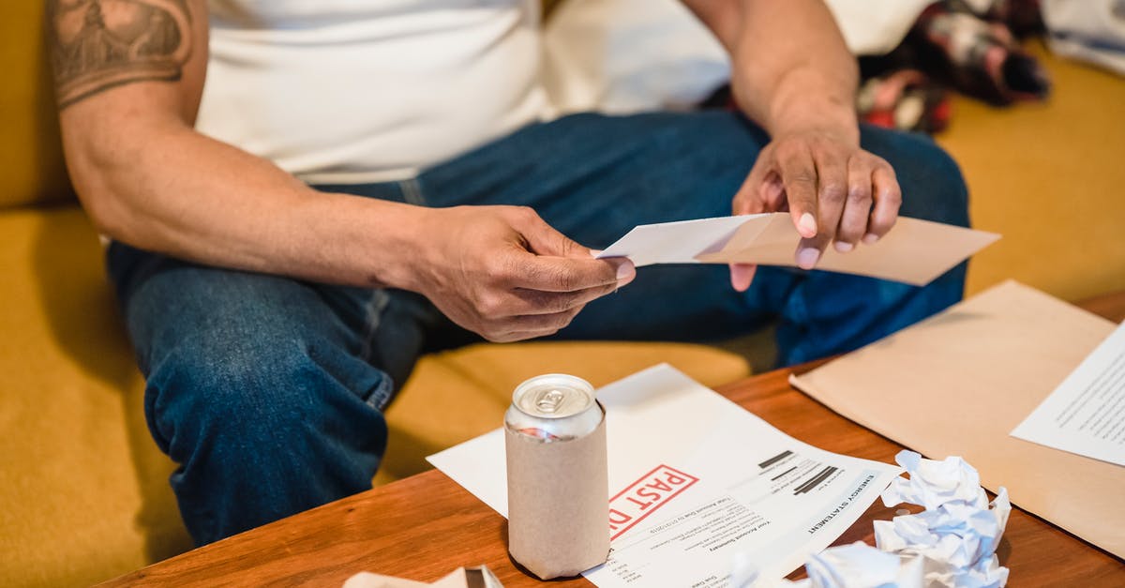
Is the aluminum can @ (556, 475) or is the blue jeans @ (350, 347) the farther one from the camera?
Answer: the blue jeans
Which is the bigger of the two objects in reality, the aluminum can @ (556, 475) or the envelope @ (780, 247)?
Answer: The envelope, at its longest.
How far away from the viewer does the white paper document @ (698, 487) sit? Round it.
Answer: About 0.93 m from the camera.
